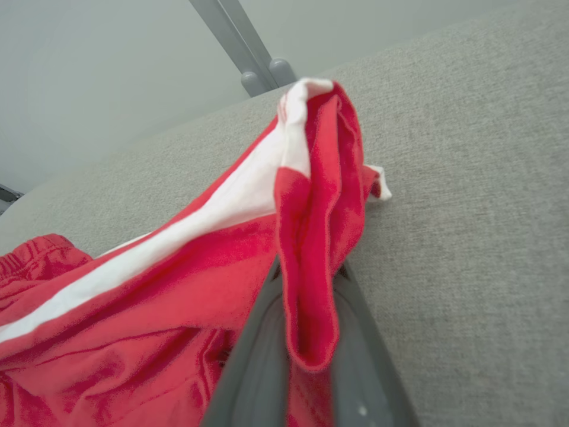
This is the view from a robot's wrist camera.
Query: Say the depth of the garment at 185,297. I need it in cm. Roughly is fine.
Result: ~13 centimeters
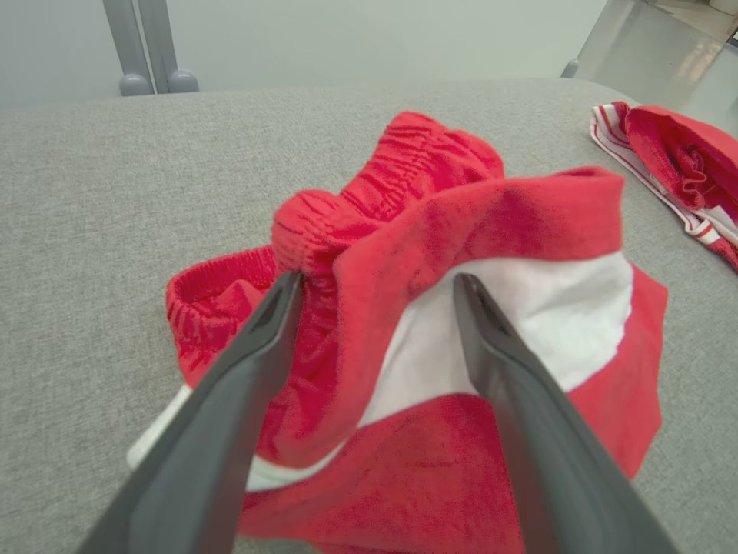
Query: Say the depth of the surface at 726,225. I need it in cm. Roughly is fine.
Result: ~28 centimeters
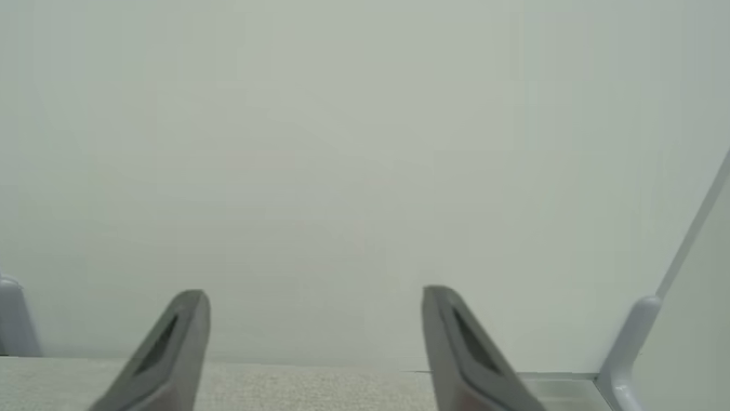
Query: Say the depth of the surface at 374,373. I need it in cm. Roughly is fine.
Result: ~47 centimeters
